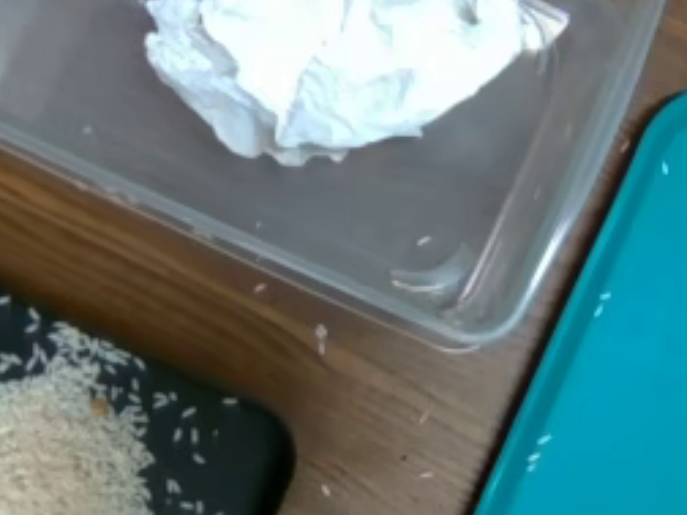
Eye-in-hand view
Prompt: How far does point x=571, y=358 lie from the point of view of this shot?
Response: 42.2 centimetres

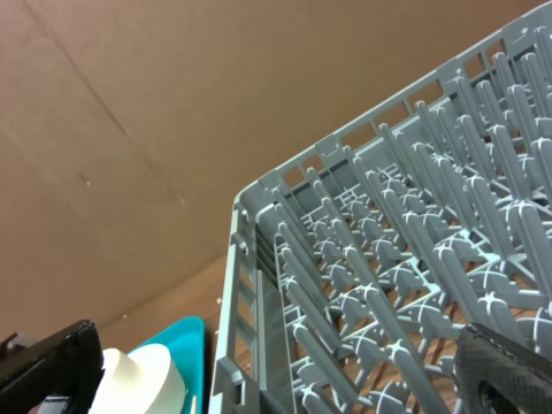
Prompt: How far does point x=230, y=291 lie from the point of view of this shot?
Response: 31.8 centimetres

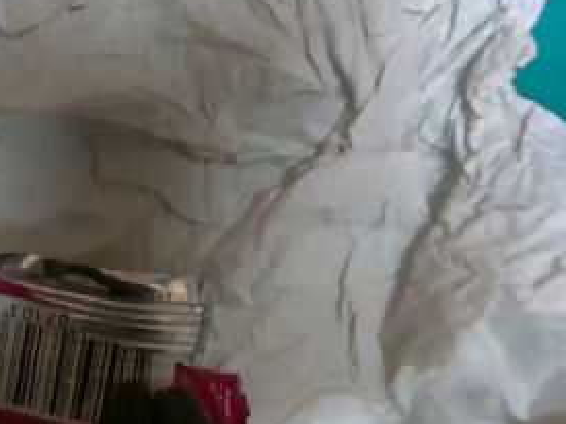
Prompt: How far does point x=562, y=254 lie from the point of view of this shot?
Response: 10.1 centimetres

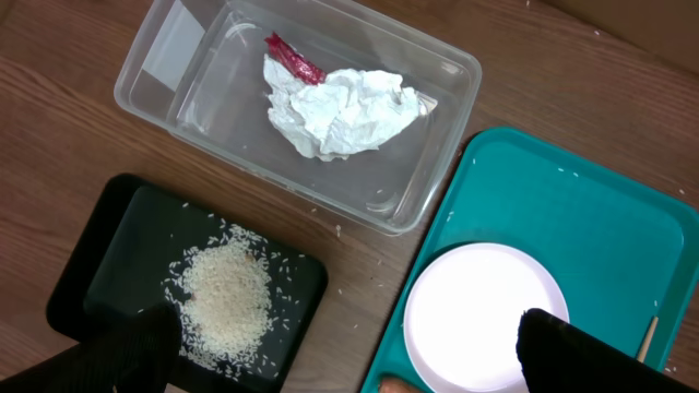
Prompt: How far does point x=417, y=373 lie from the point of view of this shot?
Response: 41.1 centimetres

